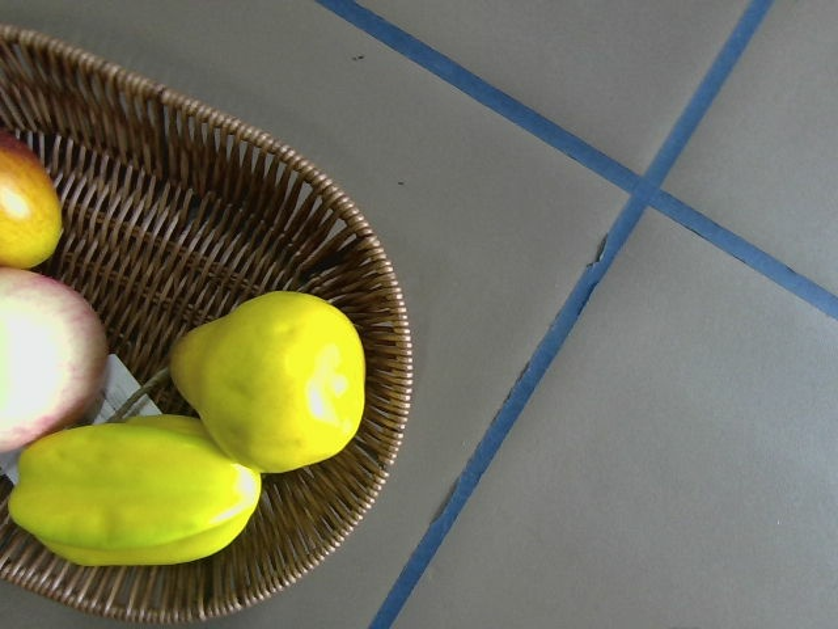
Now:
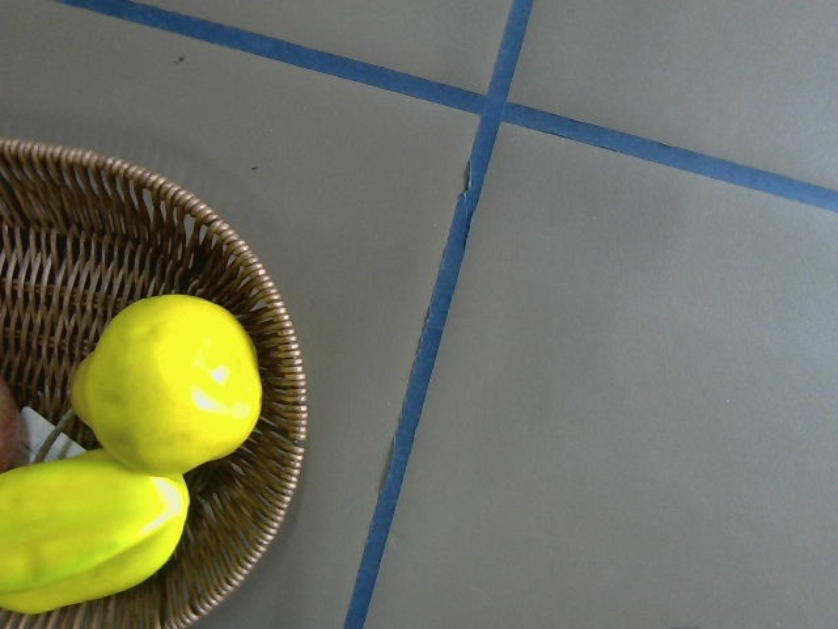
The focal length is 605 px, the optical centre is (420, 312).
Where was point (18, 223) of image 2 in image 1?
[157, 172]
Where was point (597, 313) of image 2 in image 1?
[684, 411]
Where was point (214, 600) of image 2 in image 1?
[261, 595]
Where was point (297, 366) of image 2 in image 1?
[406, 394]
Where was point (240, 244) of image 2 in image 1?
[386, 264]
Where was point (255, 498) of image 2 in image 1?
[323, 506]
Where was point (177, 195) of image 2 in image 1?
[340, 201]
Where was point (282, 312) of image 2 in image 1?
[406, 340]
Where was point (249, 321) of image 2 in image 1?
[365, 334]
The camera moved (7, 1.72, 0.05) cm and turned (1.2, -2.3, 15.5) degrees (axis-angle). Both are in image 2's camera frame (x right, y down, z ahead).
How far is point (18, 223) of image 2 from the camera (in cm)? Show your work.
Match in image 1: (157, 172)
Lens distortion: small
Corrected for the turn = (157, 172) rotated by (-1.2, 2.3, -15.5) degrees = (161, 258)
Shift in x = 161 - 18 = 143 px
Pixels from centre = 161 - 420 = -259 px
Depth = (focal length * move right - pixels from centre * move ahead) / shift = (605 * 7 - (-259) * 0.05) / 143 = (4235 - (-12.95)) / 143 = 4247.95 / 143 = 29.7 cm
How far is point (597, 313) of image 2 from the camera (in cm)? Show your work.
Match in image 1: (684, 411)
Lens distortion: small
Corrected for the turn = (684, 411) rotated by (-1.2, 2.3, -15.5) degrees = (733, 347)
Shift in x = 733 - 597 = 136 px
Pixels from centre = 733 - 420 = 313 px
Depth = (focal length * move right - pixels from centre * move ahead) / shift = (605 * 7 - 313 * 0.05) / 136 = (4235 - 15.65) / 136 = 4219.35 / 136 = 31.0 cm
